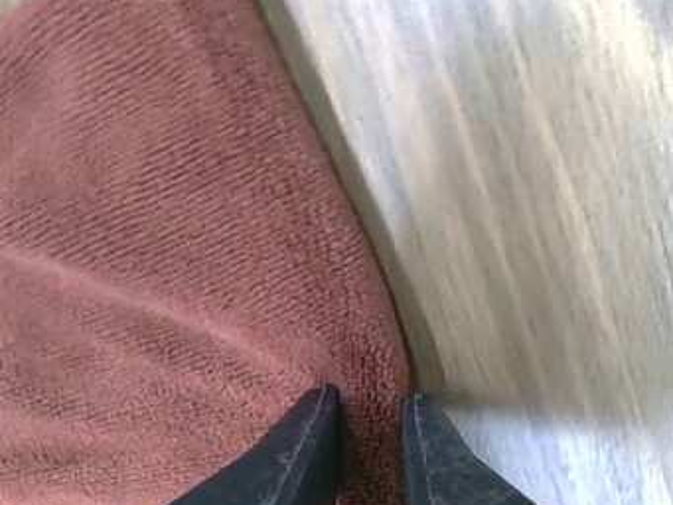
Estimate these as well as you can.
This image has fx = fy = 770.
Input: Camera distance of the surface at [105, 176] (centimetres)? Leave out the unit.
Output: 15.7
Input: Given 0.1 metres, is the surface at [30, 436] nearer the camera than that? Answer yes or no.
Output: no
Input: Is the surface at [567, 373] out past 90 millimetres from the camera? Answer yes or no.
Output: yes
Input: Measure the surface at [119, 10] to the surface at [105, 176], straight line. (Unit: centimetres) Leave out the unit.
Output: 3.1
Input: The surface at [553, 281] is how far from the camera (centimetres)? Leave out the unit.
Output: 13.8
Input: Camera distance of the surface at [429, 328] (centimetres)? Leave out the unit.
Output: 14.9
